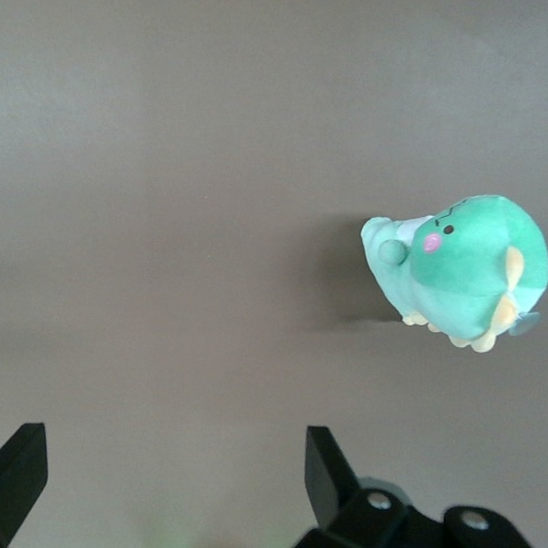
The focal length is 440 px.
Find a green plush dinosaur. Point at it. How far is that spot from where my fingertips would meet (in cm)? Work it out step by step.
Where the fingertips would meet: pixel (180, 436), depth ~ 16.4 cm
Green plush dinosaur: pixel (464, 271), depth ~ 35.6 cm
Ahead = object depth - fingertip depth = 35.6 - 16.4 = 19.2 cm
Right of the fingertips ~ 21.7 cm
Down from the fingertips ~ -6.4 cm
Distance = sqrt(ahead**2 + right**2 + down**2) = sqrt(19.2**2 + 21.7**2 + (-6.4)**2) = 29.7 cm
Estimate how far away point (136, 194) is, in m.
0.518
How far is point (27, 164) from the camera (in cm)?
51.3
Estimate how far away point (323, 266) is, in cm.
53.4
